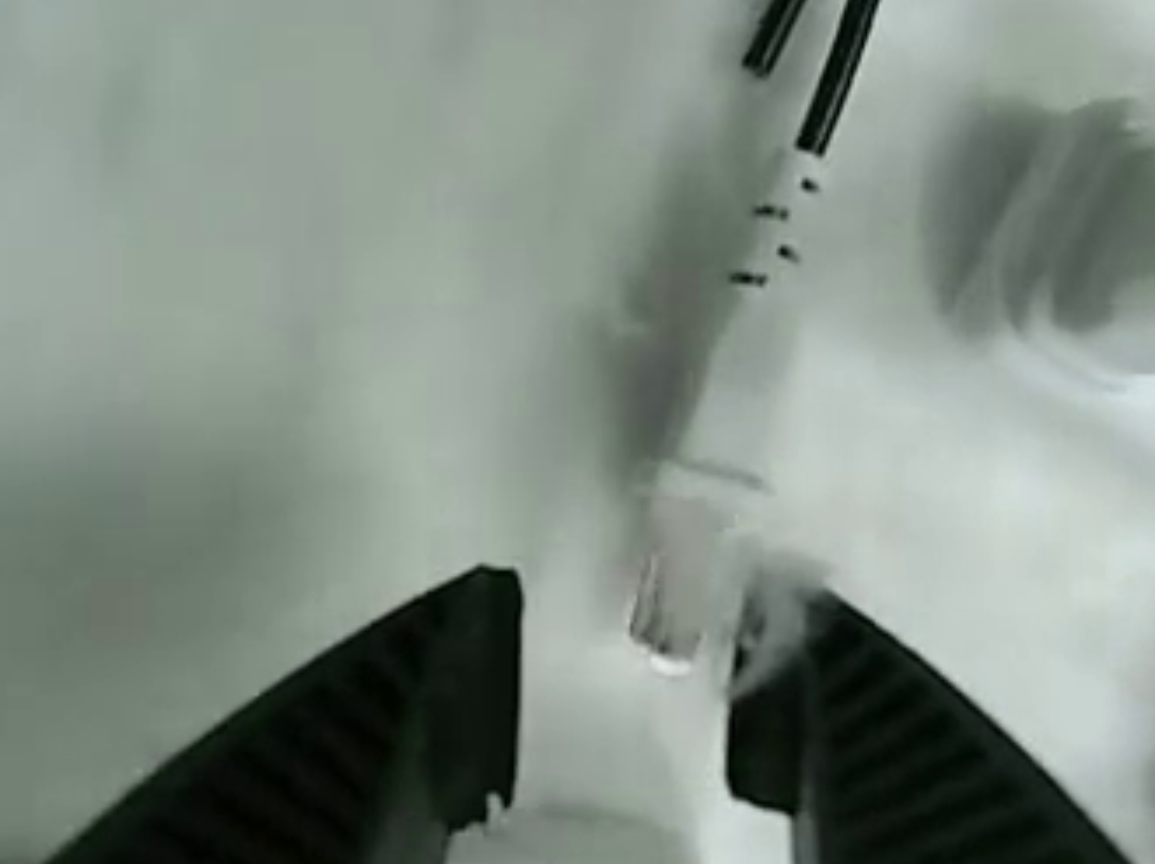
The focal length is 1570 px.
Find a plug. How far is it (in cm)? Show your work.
Location: (708, 487)
Endpoints: (677, 673), (763, 188)
Size in the image = √((763 - 677)² + (673 - 188)²) = 493 px
Real size ≈ 5.2 cm
Distance = focal length × real size / size in the image = 1570 × 5.2 / 493 = 16.6 cm
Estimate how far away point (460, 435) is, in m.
0.17
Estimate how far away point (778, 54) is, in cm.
16.7
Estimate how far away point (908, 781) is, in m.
0.11
